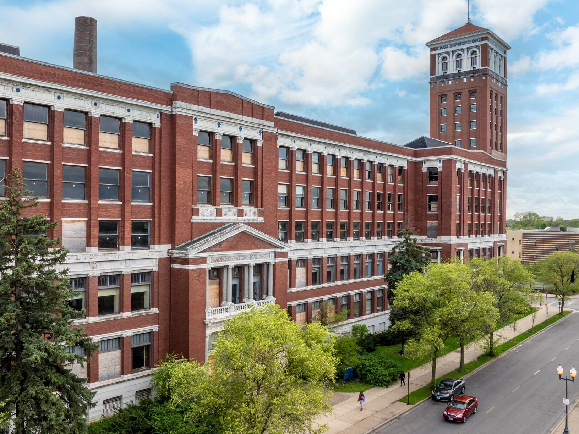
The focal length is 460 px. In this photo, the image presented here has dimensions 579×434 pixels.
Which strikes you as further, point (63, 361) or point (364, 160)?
point (364, 160)

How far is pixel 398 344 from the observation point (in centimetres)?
4887

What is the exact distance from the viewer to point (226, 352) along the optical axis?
22.1m

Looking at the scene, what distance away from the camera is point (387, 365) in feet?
132

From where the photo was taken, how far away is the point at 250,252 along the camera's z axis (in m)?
36.2

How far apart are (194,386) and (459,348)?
35.5 metres

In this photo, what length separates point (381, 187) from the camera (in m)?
57.5

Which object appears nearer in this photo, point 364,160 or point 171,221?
point 171,221

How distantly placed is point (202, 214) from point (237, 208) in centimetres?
341

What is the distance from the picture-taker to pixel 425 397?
3582cm

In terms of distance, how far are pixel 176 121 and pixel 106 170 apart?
20.2 feet

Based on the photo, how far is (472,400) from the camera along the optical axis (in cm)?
3254

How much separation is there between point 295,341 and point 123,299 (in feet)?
47.8

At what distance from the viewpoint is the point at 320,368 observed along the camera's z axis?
22179 millimetres

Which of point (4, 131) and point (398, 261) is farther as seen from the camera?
point (398, 261)

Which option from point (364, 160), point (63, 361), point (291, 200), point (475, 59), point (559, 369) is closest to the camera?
point (63, 361)

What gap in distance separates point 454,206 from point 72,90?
4968 centimetres

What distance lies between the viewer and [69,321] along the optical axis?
21.2 meters

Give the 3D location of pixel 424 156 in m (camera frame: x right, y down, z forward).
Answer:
(18.28, -8.24, 62.87)

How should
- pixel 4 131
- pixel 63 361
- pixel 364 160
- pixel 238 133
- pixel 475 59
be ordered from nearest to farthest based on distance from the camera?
pixel 63 361 < pixel 4 131 < pixel 238 133 < pixel 364 160 < pixel 475 59

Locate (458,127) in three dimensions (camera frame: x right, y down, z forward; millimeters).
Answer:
(28712, -15164, 78873)

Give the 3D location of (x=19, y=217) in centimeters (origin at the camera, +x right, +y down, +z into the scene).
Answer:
(-1276, 3, 2156)

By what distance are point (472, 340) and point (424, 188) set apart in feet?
91.8
